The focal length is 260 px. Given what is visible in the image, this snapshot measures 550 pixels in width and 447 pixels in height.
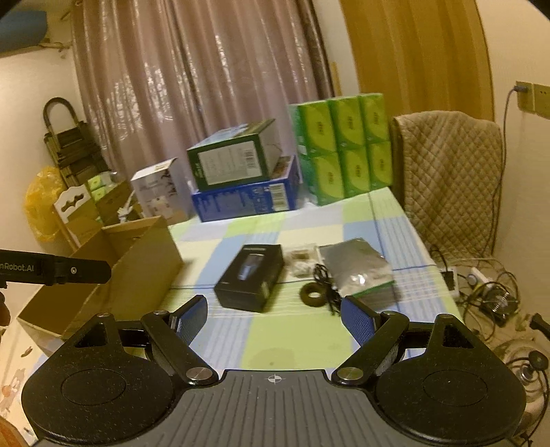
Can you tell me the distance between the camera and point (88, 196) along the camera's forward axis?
1.427m

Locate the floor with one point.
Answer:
(520, 322)

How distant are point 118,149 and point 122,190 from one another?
63.2 cm

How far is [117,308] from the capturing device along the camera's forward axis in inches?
13.59

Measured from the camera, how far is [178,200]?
2.412 ft

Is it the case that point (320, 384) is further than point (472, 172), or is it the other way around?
point (472, 172)

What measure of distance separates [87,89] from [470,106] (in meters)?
2.480

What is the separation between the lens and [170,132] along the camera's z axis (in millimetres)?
1593

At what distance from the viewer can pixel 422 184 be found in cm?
68.2

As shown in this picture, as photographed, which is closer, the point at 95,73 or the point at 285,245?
the point at 285,245

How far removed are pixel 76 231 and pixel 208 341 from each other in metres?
1.323

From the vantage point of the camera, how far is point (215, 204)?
27.37 inches

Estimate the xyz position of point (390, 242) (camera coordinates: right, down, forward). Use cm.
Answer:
(22.7, 1.0, 47.1)

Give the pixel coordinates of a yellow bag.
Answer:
(41, 203)

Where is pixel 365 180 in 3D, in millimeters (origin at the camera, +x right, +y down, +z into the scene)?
(244, -156, 654)

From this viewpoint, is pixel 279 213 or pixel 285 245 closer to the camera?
pixel 285 245

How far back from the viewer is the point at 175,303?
18.13 inches

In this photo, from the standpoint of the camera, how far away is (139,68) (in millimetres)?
1346

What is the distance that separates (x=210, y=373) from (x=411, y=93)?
0.841 metres
